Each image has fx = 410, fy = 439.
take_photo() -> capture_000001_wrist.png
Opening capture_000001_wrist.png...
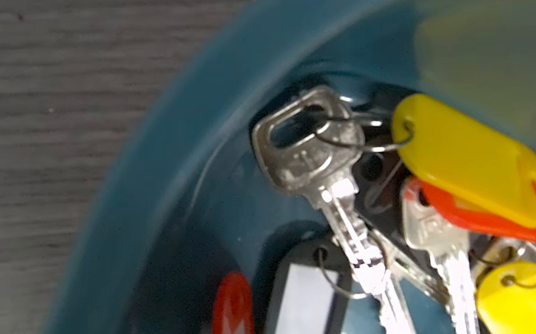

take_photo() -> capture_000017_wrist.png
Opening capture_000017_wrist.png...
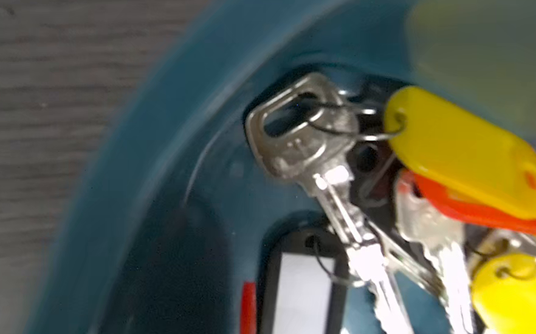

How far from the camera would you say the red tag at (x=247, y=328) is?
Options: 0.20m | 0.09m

0.09m

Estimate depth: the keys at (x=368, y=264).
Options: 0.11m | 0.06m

0.11m

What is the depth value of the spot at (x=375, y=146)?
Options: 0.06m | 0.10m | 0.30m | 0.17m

0.10m

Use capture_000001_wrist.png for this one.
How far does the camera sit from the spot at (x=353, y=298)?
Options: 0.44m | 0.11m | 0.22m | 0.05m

0.11m

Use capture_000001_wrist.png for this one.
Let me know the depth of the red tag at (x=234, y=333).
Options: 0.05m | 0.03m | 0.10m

0.10m

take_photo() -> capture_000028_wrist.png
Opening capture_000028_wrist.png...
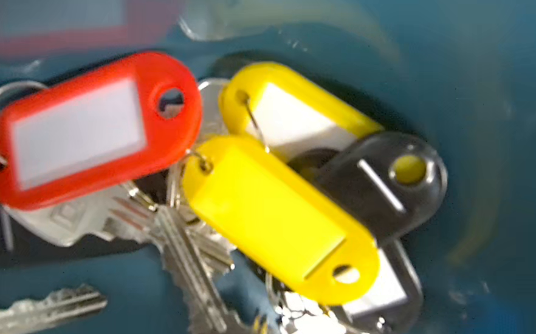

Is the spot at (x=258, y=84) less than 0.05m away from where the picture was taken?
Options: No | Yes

No

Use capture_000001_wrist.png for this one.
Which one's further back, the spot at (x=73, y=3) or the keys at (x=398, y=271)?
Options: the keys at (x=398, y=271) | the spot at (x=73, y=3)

the keys at (x=398, y=271)

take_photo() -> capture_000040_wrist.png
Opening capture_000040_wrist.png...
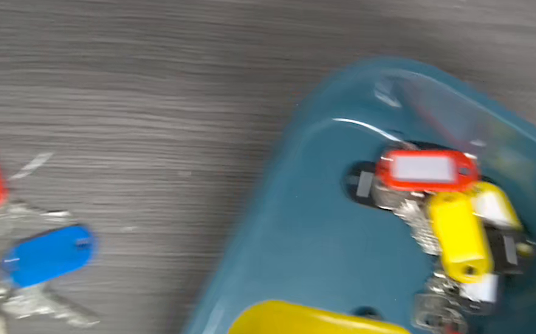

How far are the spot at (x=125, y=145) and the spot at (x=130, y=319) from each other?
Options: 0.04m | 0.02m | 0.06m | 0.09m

0.09m

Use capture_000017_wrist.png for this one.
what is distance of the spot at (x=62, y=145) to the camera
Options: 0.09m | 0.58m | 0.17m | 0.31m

0.09m

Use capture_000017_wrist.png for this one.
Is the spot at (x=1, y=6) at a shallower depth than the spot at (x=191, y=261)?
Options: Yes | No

Yes

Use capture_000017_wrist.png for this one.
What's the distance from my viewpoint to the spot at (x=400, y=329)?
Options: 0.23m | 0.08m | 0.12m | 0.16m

0.12m

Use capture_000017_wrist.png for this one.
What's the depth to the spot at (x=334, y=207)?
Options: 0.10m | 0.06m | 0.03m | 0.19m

0.10m

